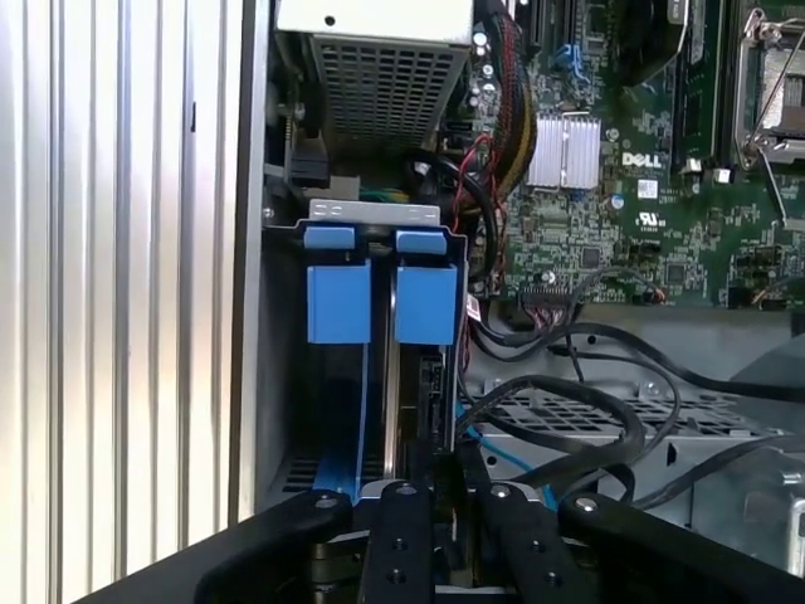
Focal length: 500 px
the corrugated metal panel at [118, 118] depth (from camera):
0.30 metres
